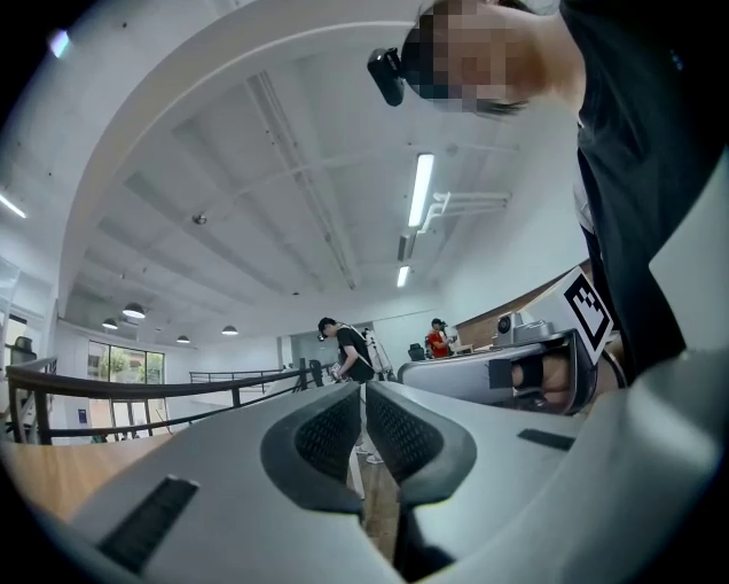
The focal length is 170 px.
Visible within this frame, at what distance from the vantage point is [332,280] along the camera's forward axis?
5.98 meters

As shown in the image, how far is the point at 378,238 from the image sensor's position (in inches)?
156.75

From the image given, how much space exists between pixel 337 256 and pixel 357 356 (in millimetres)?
2980

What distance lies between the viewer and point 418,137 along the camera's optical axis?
6.006ft

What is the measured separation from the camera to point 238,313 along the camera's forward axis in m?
6.20

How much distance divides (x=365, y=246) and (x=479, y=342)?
4031 millimetres

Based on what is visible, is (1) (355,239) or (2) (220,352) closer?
(1) (355,239)

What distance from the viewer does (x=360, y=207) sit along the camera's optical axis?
9.937ft

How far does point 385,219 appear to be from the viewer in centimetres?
343.1

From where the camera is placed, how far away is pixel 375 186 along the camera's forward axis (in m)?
2.63

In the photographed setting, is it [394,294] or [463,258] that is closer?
[463,258]

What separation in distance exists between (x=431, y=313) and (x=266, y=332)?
240.58 inches

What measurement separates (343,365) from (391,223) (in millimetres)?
3011

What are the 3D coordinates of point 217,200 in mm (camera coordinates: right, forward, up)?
(-2468, 2195, 1545)

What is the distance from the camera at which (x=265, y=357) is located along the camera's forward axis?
572.0 centimetres

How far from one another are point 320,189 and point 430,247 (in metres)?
2.54

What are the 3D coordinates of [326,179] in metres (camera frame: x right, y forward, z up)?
(-0.568, 2.286, 1.669)

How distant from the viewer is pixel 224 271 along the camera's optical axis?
4151 mm

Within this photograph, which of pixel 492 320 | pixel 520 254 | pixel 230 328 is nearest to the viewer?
pixel 520 254

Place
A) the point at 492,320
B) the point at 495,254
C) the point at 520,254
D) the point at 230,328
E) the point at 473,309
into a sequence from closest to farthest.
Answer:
1. the point at 520,254
2. the point at 495,254
3. the point at 492,320
4. the point at 473,309
5. the point at 230,328

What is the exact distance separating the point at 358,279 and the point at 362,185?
3.38m

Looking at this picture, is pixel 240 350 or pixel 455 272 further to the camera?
pixel 240 350

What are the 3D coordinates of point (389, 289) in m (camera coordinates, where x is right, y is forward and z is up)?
(0.884, 6.182, 0.083)
